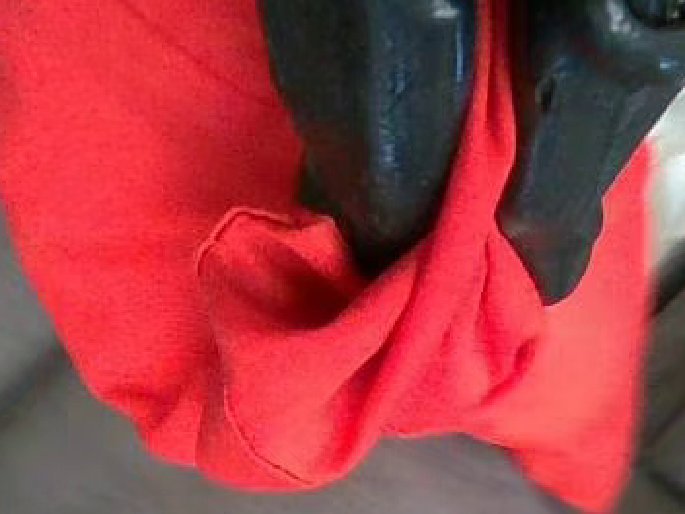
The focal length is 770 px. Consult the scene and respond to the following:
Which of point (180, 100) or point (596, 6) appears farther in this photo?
point (180, 100)

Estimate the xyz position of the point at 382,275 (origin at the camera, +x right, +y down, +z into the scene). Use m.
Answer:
(0.004, 0.002, 0.069)

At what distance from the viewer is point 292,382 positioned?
0.222 ft

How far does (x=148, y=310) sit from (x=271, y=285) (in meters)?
0.043

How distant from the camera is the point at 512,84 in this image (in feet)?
0.205

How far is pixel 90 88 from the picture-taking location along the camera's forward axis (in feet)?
0.353

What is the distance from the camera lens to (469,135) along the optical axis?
6.3 cm

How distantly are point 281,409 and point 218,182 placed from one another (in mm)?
40

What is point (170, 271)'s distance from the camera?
0.108 metres

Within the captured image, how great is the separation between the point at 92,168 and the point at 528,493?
0.661 feet

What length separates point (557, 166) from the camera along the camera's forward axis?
0.212 ft

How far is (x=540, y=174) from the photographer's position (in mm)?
65

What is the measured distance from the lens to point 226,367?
2.81 inches

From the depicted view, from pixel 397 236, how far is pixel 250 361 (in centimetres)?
1.7

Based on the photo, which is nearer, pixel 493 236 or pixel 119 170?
pixel 493 236

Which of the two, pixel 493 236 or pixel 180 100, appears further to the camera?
pixel 180 100

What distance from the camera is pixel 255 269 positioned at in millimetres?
73

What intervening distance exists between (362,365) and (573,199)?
0.96 inches

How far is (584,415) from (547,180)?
0.272ft

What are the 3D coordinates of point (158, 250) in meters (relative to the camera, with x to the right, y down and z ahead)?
(-0.025, -0.001, 0.108)

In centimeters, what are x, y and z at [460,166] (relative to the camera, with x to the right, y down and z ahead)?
(1.0, -0.7, 6.3)
